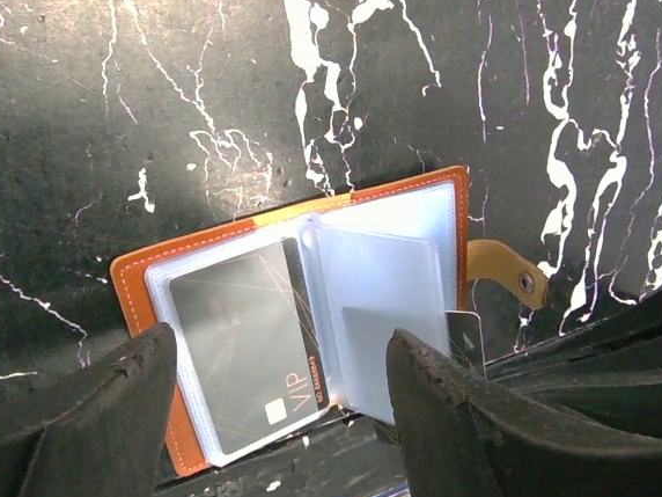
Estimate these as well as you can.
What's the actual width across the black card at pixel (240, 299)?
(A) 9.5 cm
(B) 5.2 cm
B
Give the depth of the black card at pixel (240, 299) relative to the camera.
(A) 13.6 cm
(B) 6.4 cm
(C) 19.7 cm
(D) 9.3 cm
C
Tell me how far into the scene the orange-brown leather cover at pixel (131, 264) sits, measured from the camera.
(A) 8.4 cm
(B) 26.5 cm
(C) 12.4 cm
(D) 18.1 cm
D
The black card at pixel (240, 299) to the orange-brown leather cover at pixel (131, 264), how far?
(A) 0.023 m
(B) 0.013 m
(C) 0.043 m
C
